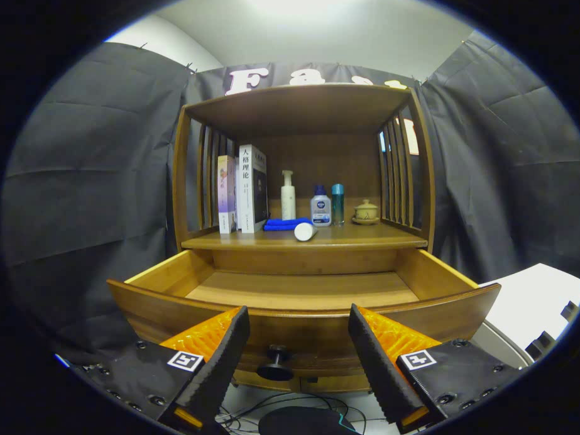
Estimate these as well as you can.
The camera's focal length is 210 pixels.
Find the depth of the spot at column 178, row 295. Give it in cm. A rough figure will do.
Answer:
34
How far does the spot at column 408, row 245 lie from the point of view of this shot (cm)? A rough figure will do.
Answer:
34
Estimate the true distance between the spot at column 178, row 295 and the blue cloth near column 286, row 222. Give it in cm. A rough figure will do.
Answer:
35
Between the spot at column 423, row 232 and the spot at column 330, row 275, what's the distance (cm)? A rough figure will do.
Answer:
24
Of the spot at column 423, row 232 and the blue cloth near column 286, row 222, which lies nearer to the camera?
Answer:
spot at column 423, row 232
